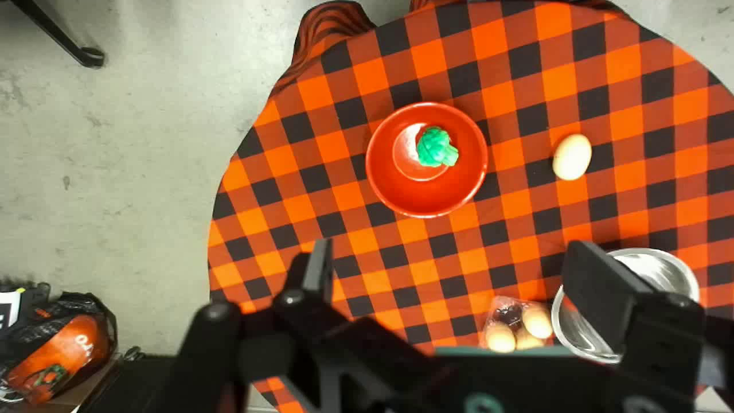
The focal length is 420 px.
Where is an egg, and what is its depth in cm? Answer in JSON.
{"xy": [572, 158], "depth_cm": 59.4}
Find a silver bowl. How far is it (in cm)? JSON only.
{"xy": [656, 265], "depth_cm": 61.8}
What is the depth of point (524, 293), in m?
0.714
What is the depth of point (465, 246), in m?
0.688
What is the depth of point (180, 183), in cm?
157.0
